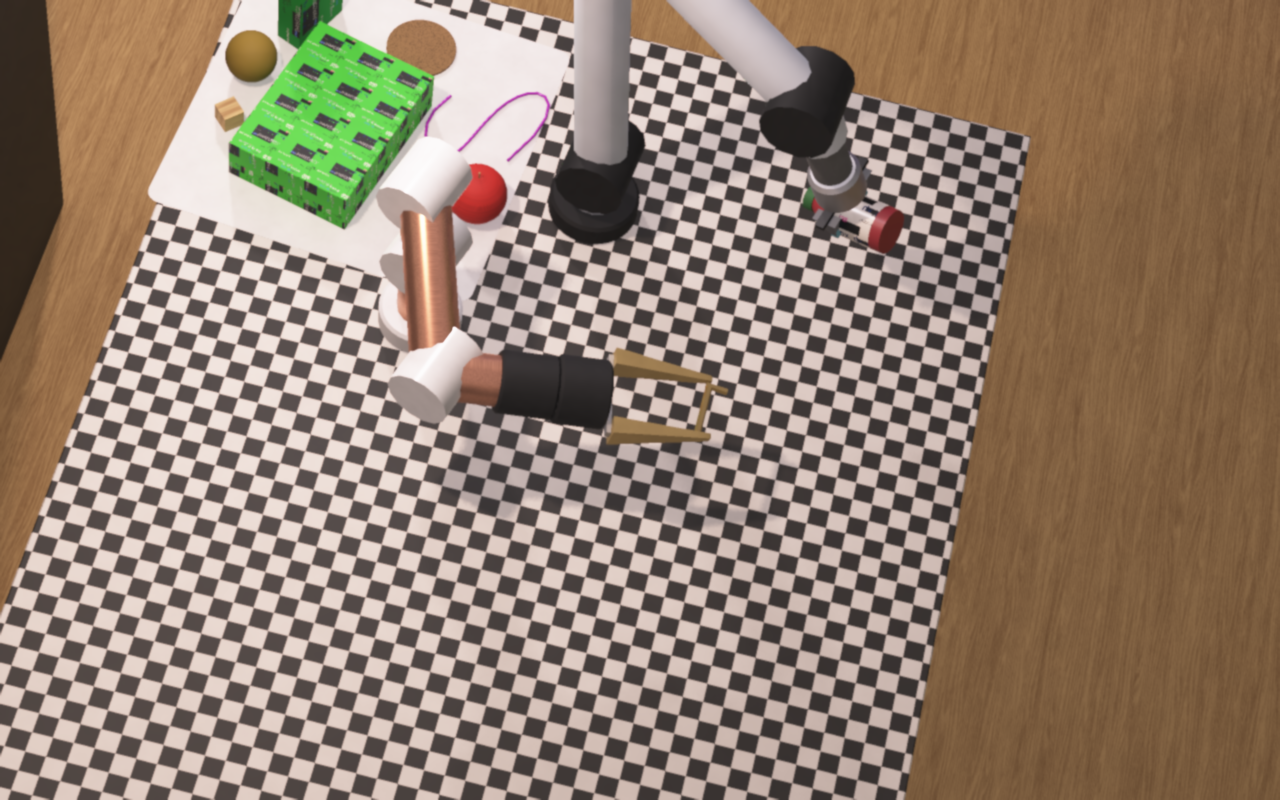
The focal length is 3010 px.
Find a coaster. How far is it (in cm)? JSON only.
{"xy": [422, 45], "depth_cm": 391.0}
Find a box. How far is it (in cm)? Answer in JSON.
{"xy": [331, 125], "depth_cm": 375.5}
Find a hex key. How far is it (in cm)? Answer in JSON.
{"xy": [705, 402], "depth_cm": 349.7}
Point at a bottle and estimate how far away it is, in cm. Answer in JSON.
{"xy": [866, 222], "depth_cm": 360.4}
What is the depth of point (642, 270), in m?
3.775
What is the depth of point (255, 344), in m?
3.655
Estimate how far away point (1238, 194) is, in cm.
489.1
